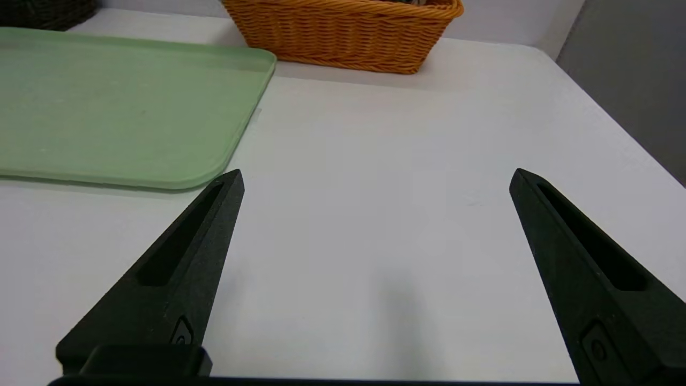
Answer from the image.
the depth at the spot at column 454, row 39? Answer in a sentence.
I'd say 568 millimeters.

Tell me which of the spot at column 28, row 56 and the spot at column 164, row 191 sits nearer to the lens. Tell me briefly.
Should be the spot at column 164, row 191.

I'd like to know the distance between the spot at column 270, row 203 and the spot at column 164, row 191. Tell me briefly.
Estimated: 80 millimeters.

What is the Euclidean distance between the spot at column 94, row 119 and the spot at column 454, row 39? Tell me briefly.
About 515 millimeters, straight-line.

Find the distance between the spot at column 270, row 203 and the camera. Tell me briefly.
256 millimeters, roughly.

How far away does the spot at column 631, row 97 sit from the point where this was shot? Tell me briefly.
611 millimeters or so.

